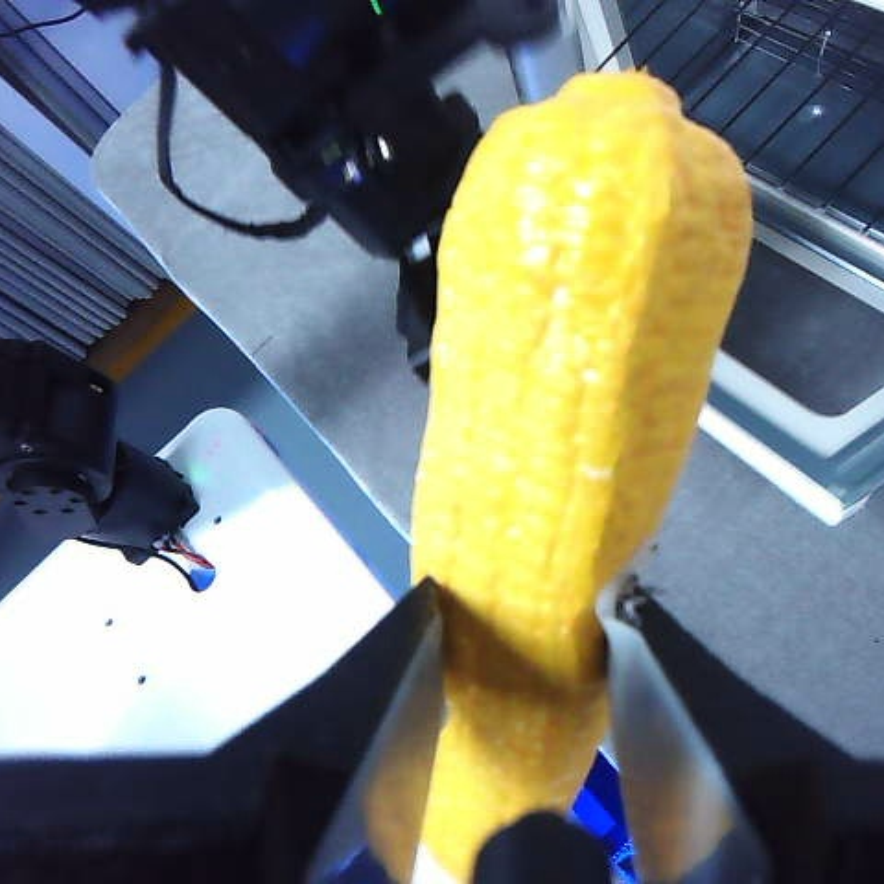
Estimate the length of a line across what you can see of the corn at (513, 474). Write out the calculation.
Real size ≈ 3.5 cm
Edges: (422, 447), (660, 519)
Apparent size = √((660 - 422)² + (519 - 447)²) = 249 px
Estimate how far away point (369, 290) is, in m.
0.584
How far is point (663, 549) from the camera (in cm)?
44.4
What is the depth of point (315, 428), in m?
0.550
